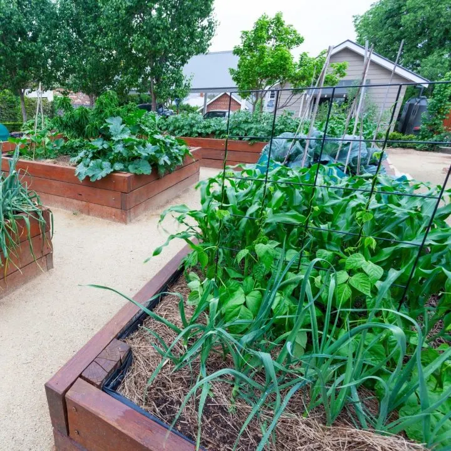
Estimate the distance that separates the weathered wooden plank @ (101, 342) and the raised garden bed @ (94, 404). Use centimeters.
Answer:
Straight line: 31.0 centimeters.
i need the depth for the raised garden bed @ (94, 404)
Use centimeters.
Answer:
It's 135.2 centimeters away.
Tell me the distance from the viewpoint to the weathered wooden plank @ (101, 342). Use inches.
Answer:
The camera is 63.3 inches from the weathered wooden plank @ (101, 342).
